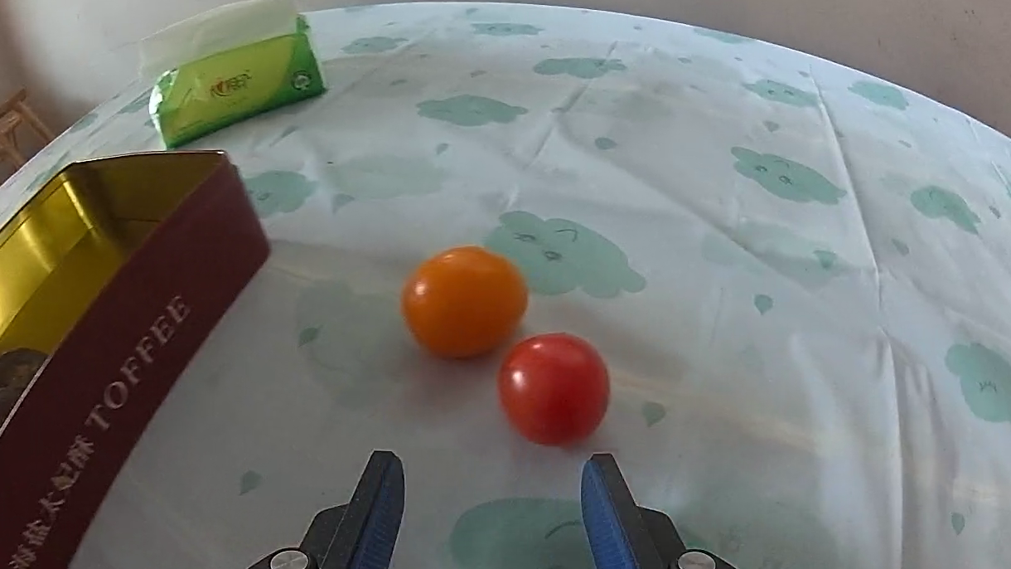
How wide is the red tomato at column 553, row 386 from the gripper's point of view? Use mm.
30 millimetres.

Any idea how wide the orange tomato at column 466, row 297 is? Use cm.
3.8 centimetres.

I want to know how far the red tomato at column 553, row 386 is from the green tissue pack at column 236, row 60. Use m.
0.331 metres.

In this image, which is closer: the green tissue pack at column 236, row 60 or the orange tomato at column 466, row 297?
The orange tomato.

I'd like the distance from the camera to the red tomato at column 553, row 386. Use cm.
13.2 centimetres.

